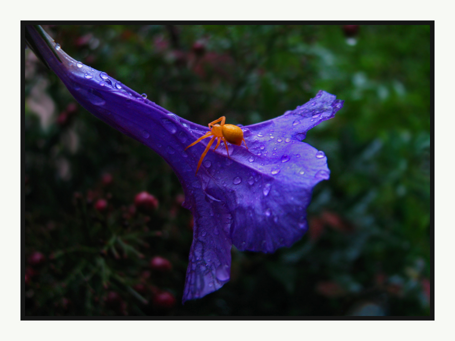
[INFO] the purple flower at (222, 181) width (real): 37mm
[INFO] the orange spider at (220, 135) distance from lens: 80mm
